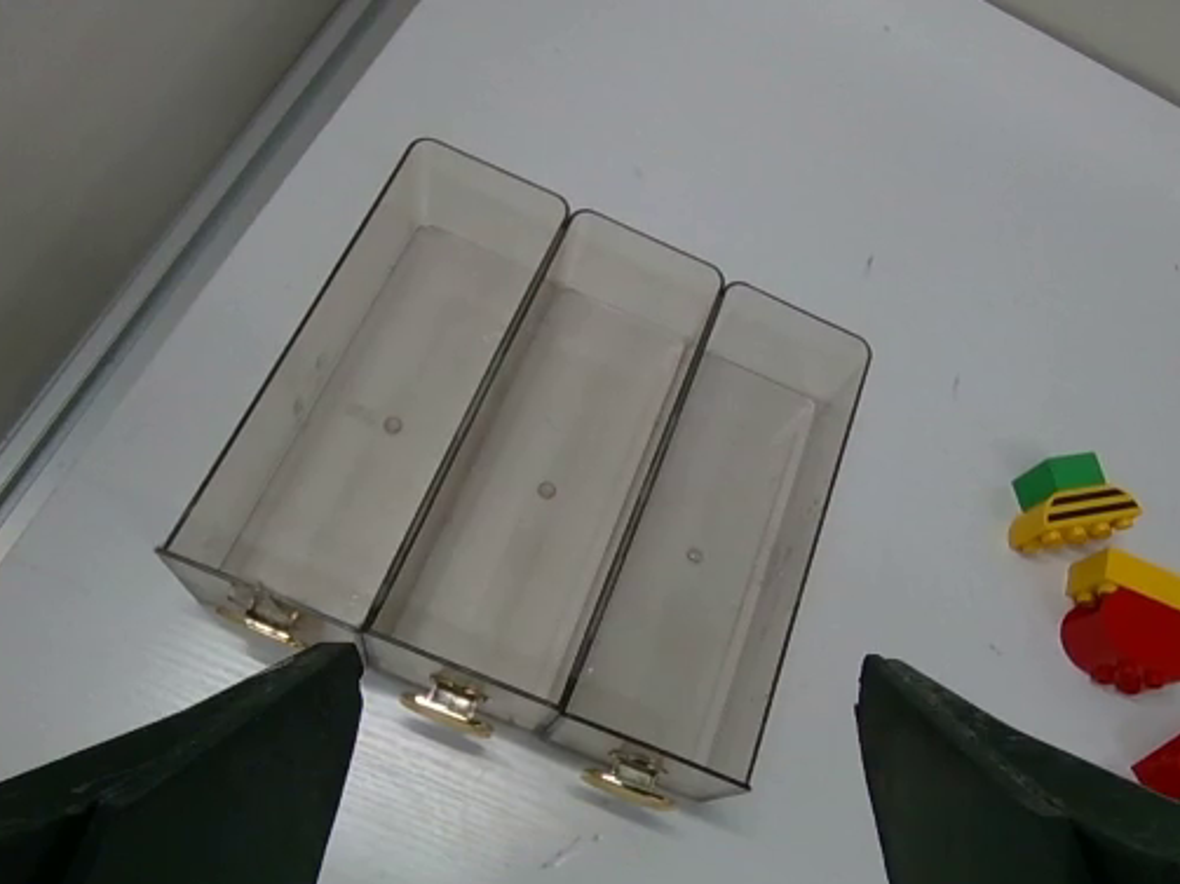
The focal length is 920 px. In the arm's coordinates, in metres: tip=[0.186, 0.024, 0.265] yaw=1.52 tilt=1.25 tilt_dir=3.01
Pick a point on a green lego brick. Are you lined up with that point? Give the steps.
Green lego brick: at (1075, 470)
Spot straight below the gripper: (474, 818)
Error right in the picture ~ 0.295 m
Error up in the picture ~ 0.182 m
Picture right, in the arm's axes = (cos(yaw), sin(yaw)) = (cos(1.52), sin(1.52)) = (0.051, 0.999)
Picture up, in the arm's axes = (-sin(yaw), cos(yaw)) = (-0.999, 0.051)
Move = error right * picture right + error up * picture up = 0.295 * (0.051, 0.999) + 0.182 * (-0.999, 0.051) = (-0.167, 0.304) m
Target = tip + move = (0.186, 0.024) + (-0.167, 0.304) = (0.019, 0.328) m
Length of the move = sqrt((-0.167)**2 + 0.304**2) = 0.347 m
Lined up (within 0.02 m)? 0.347 >= 0.02, so no
